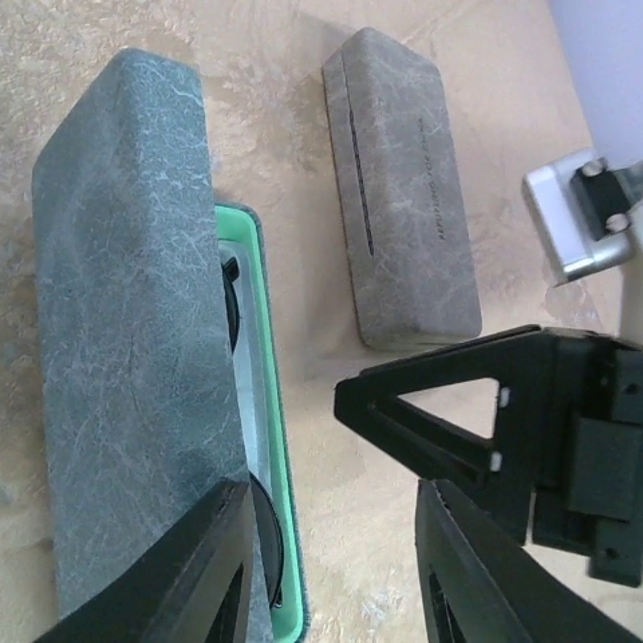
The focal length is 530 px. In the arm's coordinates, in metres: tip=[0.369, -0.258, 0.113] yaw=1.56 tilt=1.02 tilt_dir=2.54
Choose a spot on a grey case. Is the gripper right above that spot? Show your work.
Grey case: pixel (395, 157)
Where the gripper would land: (123, 508)
Gap right in the picture ≈ 0.096 m
Gap up in the picture ≈ 0.158 m
Picture right, in the arm's axes = (cos(yaw), sin(yaw)) = (cos(1.56), sin(1.56)) = (0.011, 1.000)
Picture up, in the arm's axes = (-sin(yaw), cos(yaw)) = (-1.000, 0.011)
Move = gap right × picture right + gap up × picture up = 0.096 × (0.011, 1.000) + 0.158 × (-1.000, 0.011) = (-0.157, 0.098) m
New position = tip + move = (0.369, -0.258) + (-0.157, 0.098) = (0.212, -0.160) m
Length of the move = √((-0.157)² + 0.098²) = 0.185 m
Lined up (within 0.02 m)? 0.185 ≥ 0.02, so no
